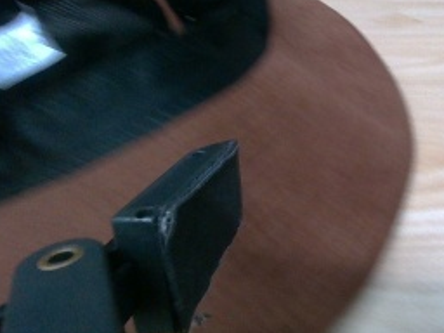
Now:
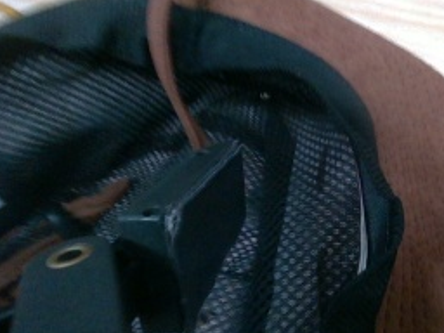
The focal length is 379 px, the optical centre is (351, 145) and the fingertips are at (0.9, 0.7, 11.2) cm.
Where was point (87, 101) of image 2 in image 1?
[103, 18]
